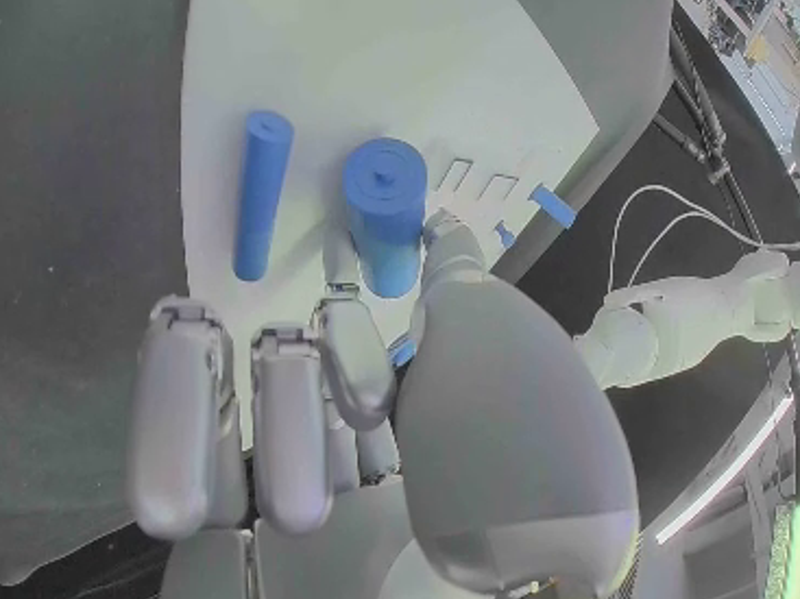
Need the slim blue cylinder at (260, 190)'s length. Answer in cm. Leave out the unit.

4.7

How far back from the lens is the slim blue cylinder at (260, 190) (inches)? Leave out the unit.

3.0

